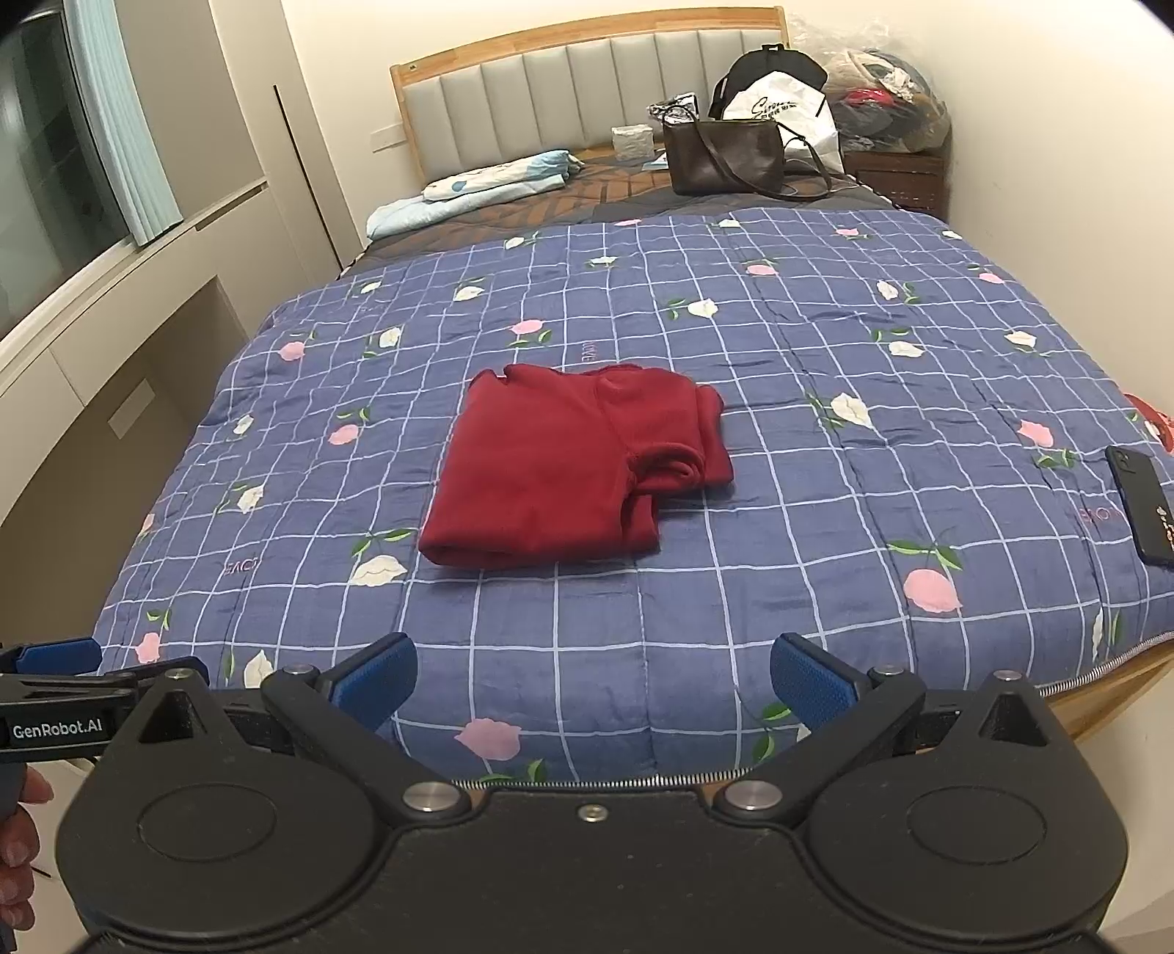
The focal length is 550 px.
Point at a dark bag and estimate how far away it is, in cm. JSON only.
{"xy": [715, 157], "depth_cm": 114.7}
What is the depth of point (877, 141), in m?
1.51
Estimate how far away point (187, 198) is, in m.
1.48
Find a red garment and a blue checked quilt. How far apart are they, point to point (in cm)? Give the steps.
Red garment: at (556, 465), depth ≈ 48.7 cm
Blue checked quilt: at (923, 505), depth ≈ 44.5 cm
Gap across the image ≈ 34.1 cm
Depth gap = 48.7 − 44.5 = 4.2 cm
Straight-line distance = √(gap across the image² + depth gap²) = √(34.1² + 4.2²) = 34.4 cm
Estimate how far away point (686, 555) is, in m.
0.46
